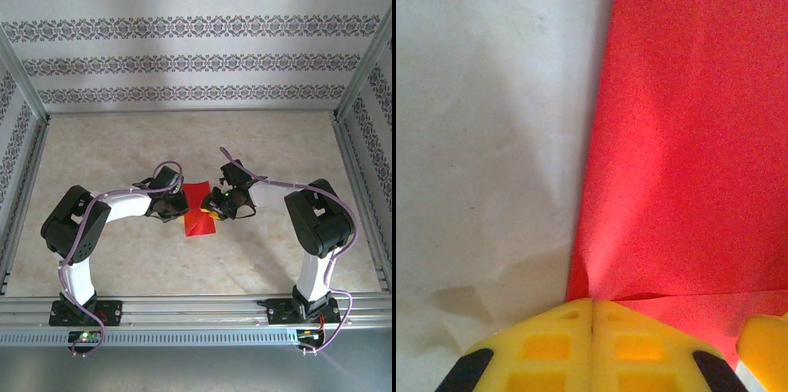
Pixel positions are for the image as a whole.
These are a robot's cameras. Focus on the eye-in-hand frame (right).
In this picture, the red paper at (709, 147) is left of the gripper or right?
That's right.
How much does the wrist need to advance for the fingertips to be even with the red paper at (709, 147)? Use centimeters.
I'd say 2.4 centimeters.
